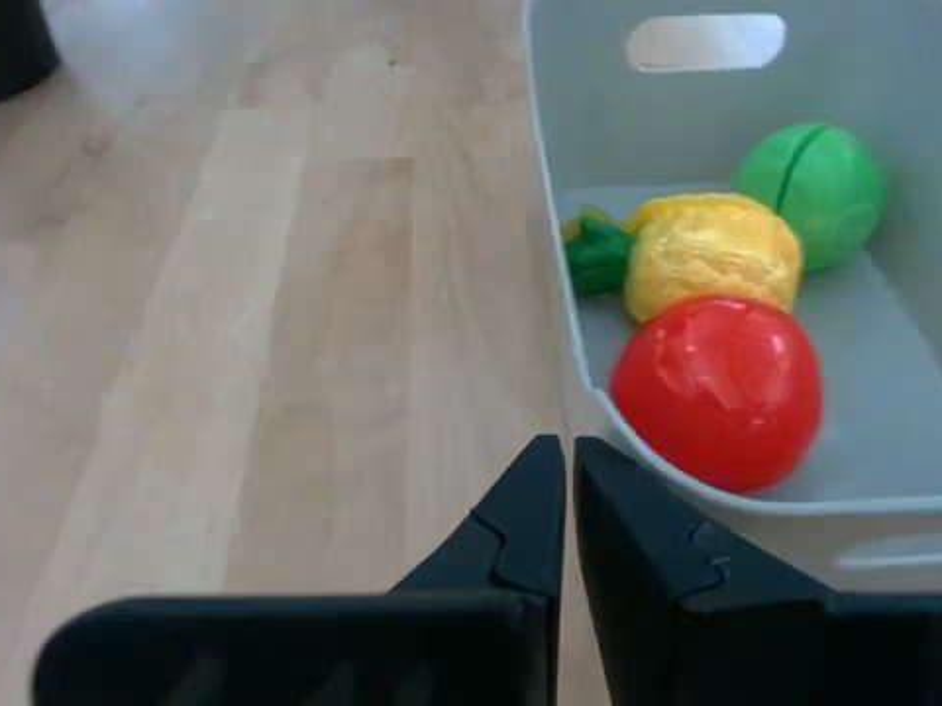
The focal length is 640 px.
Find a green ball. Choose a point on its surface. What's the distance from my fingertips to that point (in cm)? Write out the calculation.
Where the fingertips would meet: at (574, 470), depth ≈ 11.0 cm
Green ball: at (809, 173), depth ≈ 20.2 cm
Forward = object depth - fingertip depth = 20.2 - 11.0 = 9.2 cm
Right of the fingertips ≈ 8.4 cm
Down from the fingertips ≈ -7.8 cm
Total distance = sqrt(forward^2 + right^2 + down^2) = sqrt(9.2^2 + 8.4^2 + (-7.8)^2) = 14.7 cm
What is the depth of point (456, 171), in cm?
28.2
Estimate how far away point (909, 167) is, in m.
0.21
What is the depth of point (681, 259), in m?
0.18
